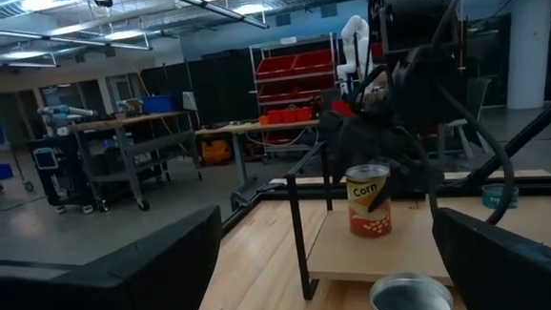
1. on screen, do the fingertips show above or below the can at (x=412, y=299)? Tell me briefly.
The fingertips appear above the can at (x=412, y=299) in the picture.
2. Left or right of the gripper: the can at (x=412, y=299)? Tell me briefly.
From what I can see, right.
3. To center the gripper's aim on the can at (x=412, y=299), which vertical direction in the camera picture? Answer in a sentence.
Go down.
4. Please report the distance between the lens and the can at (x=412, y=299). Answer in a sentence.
Its depth is about 26.3 centimetres.
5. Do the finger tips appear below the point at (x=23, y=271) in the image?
No.
